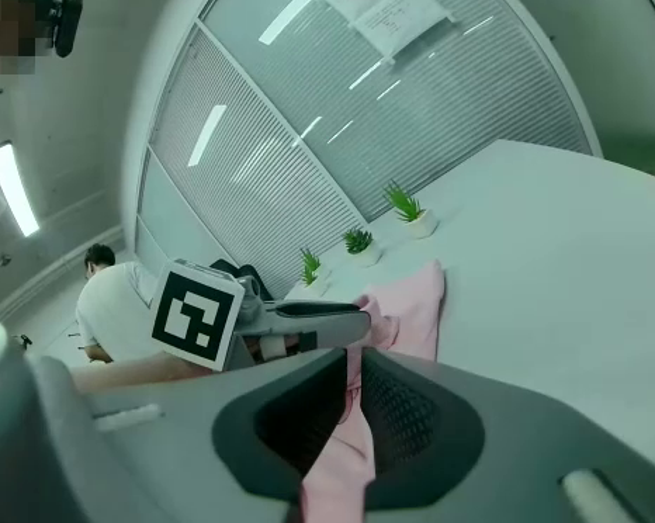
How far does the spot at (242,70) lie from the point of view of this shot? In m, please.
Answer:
0.84 m.
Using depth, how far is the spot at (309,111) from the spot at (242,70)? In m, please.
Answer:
0.47 m.
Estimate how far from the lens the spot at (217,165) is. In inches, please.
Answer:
49 in.
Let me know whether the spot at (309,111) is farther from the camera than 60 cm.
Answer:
Yes.
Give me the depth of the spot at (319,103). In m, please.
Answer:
0.82 m.
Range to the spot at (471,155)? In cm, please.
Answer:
68 cm.
